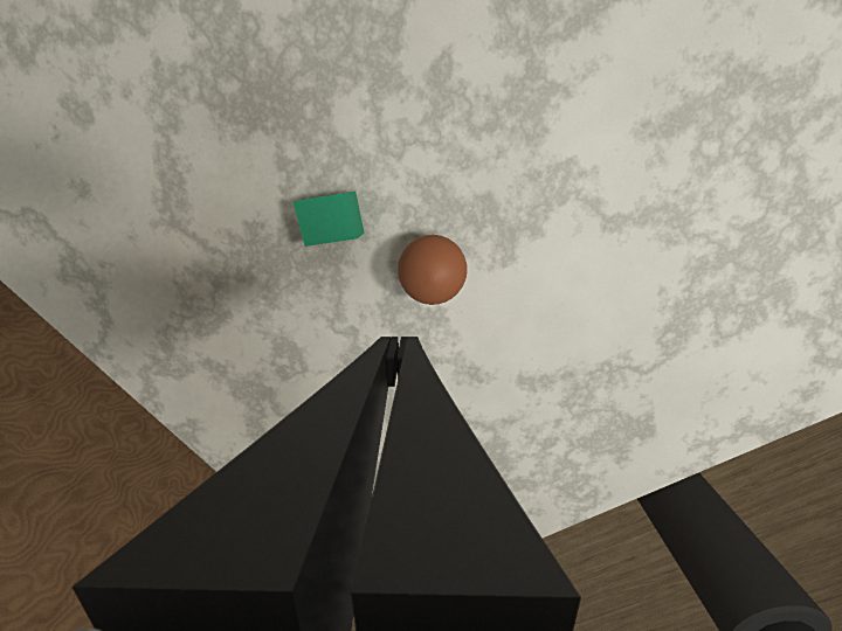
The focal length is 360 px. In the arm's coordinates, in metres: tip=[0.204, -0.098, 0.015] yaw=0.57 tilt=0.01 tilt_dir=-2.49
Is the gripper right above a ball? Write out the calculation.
Ball: pixel (432, 269)
Spot straight below the gripper: (414, 276)
Offset right in the image ≈ 0.009 m
Offset up in the image ≈ 0.003 m
Image right, in the arm's axes = (cos(yaw), sin(yaw)) = (cos(0.57), sin(0.57)) = (0.842, 0.540)
Image up, in the arm's axes = (-sin(yaw), cos(yaw)) = (-0.540, 0.842)
Move = offset right × image right + offset up × image up = 0.009 × (0.842, 0.540) + 0.003 × (-0.540, 0.842) = (0.006, 0.007) m
Goal = tip + move = (0.204, -0.098) + (0.006, 0.007) = (0.210, -0.091) m
Distance to move = √(0.006² + 0.007²) = 0.009 m
Lined up (within 0.02 m)? 0.009 < 0.02, so yes
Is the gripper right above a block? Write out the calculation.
Block: pixel (329, 219)
Spot straight below the gripper: (414, 276)
Offset right in the image ≈ -0.051 m
Offset up in the image ≈ 0.029 m
Image right, in the arm's axes = (cos(yaw), sin(yaw)) = (cos(0.57), sin(0.57)) = (0.842, 0.540)
Image up, in the arm's axes = (-sin(yaw), cos(yaw)) = (-0.540, 0.842)
Move = offset right × image right + offset up × image up = -0.051 × (0.842, 0.540) + 0.029 × (-0.540, 0.842) = (-0.059, -0.003) m
Goal = tip + move = (0.204, -0.098) + (-0.059, -0.003) = (0.145, -0.101) m
Distance to move = √((-0.059)² + (-0.003)²) = 0.059 m
Lined up (within 0.02 m)? 0.059 ≥ 0.02, so no
